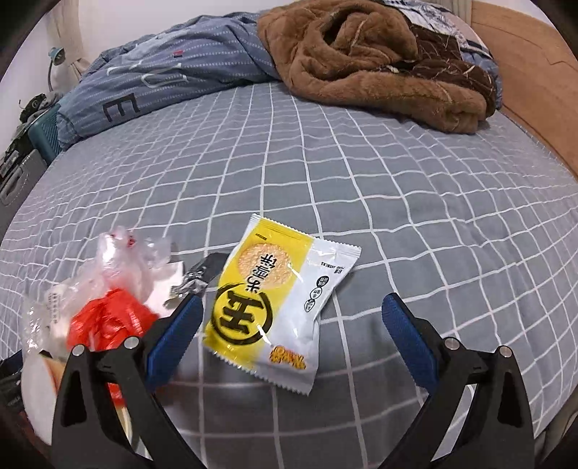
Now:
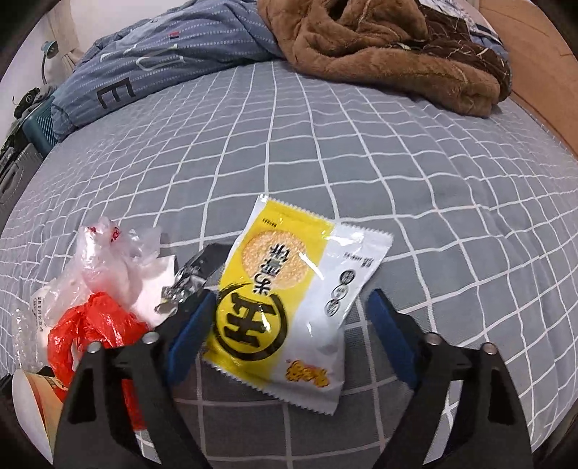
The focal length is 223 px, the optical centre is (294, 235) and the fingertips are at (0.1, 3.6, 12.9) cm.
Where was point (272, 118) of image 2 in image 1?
[268, 142]
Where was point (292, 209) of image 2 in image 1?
[280, 226]
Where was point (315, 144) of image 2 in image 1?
[305, 168]
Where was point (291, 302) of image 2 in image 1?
[276, 300]
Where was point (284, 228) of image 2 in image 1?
[273, 241]
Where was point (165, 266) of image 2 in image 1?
[174, 270]
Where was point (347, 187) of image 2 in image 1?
[331, 205]
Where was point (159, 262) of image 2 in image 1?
[169, 267]
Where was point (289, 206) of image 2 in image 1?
[278, 224]
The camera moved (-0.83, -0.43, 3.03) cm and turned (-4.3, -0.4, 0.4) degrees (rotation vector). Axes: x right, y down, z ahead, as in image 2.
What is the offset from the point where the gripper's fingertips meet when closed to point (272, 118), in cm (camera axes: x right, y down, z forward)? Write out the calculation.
Same point in image 1: (268, 142)
Lens distortion: too large to triangulate
Depth ≈ 26.2 cm
Right of the camera ≈ -3.0 cm
Down from the camera ≈ -15.2 cm
From the fingertips = (right, down, depth) - fingertips = (-3.0, -15.2, 26.2) - (0.1, 3.6, 12.9) = (-3.1, -18.8, 13.3) cm
Would closing now pinch that exact spot? no
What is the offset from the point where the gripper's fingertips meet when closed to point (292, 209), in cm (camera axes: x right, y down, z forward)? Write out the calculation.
Same point in image 1: (280, 226)
Lens distortion: small
With the camera's turn undone = (280, 226) rotated by (4.3, 0.4, -0.4) degrees = (281, 209)
Disparity in x = 281 - 292 = -11 px
Pixels from centre = 281 - 294 = -13 px
Depth = (focal length · move right - pixels from centre · move ahead) / disparity = (223 · (-0.83) - (-13) · 3.03) / (-11) = (-185.09 - (-39.39)) / (-11) = -145.7 / (-11) = 13.2 cm
Right of the camera = (x - centre x) · depth / focal length = (292 - 294) · 13.2 / 223 = -0.1 cm
Down from the camera = (y - centre y) · depth / focal length = (209 - 235) · 13.2 / 223 = -1.5 cm
From the fingertips = (right, down, depth) - fingertips = (-0.1, -1.5, 13.2) - (0.1, 3.6, 12.9) = (-0.2, -5.1, 0.3) cm
Would closing now pinch that exact spot? no
